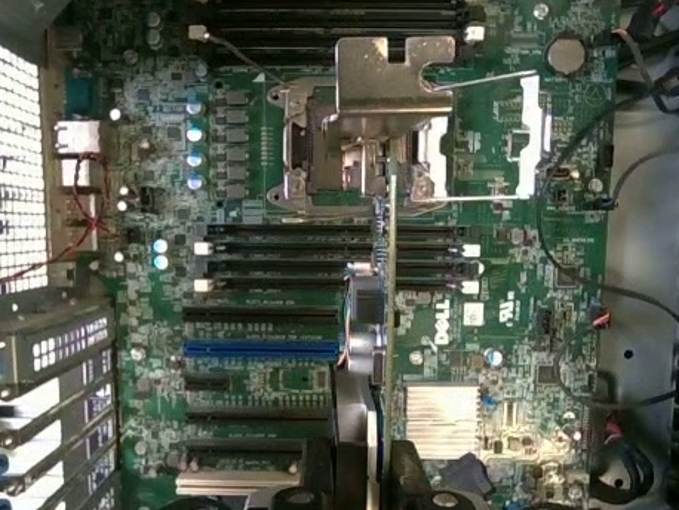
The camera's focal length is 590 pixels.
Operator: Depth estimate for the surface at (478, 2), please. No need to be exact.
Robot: 316 millimetres
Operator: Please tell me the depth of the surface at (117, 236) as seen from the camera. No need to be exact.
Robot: 330 millimetres
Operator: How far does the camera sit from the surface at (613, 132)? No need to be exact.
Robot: 344 millimetres
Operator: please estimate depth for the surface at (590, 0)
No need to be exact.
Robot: 331 millimetres
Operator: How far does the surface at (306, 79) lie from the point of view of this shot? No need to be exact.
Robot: 330 millimetres
